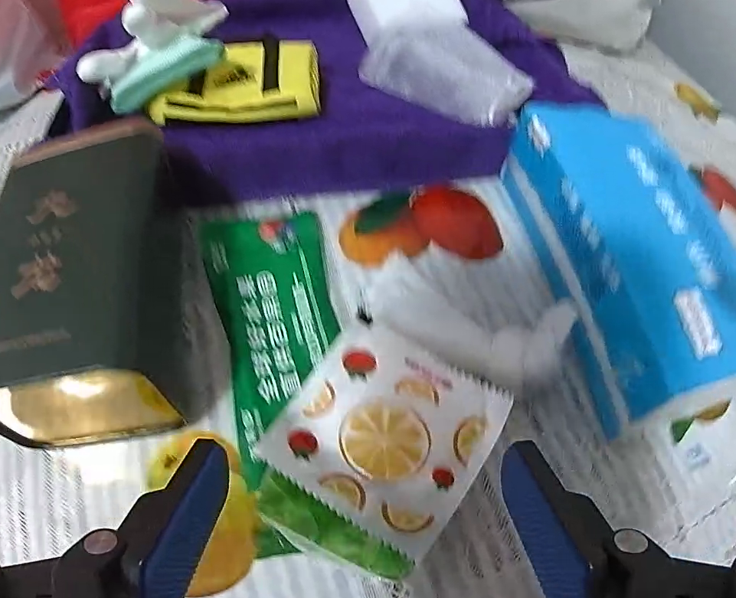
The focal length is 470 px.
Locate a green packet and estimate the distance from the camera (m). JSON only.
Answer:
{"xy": [274, 299], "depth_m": 0.201}

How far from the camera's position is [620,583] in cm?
6.1

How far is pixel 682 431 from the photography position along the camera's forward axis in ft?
0.595

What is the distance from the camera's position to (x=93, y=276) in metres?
0.133

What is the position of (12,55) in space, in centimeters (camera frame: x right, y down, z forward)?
(-28.0, -19.9, 25.6)

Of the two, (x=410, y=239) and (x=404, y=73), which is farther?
(x=404, y=73)

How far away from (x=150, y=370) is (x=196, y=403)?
0.050 meters

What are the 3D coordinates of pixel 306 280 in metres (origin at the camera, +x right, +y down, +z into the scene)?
(-0.027, -0.008, 0.206)

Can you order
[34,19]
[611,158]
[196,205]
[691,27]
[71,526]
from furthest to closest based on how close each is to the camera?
[691,27], [34,19], [196,205], [611,158], [71,526]

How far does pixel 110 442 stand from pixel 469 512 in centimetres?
14.5

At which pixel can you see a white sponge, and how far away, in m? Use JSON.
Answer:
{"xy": [408, 4], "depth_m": 0.300}

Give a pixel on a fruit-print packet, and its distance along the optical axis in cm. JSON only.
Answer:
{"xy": [381, 437], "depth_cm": 14.7}

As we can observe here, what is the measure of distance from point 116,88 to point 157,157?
10.2 cm

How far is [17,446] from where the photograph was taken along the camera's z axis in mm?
157

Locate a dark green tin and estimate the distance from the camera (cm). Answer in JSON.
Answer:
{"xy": [67, 284], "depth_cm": 13.0}

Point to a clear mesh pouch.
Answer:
[443, 73]

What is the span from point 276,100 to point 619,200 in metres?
0.191

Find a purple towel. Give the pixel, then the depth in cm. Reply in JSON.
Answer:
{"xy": [343, 138], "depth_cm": 21.6}

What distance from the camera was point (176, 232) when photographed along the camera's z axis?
0.204m

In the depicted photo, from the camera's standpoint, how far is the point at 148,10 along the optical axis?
0.707 feet

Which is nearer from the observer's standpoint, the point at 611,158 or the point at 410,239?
the point at 611,158

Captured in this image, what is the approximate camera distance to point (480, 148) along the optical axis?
23.7 centimetres

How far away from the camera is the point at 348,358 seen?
161 mm
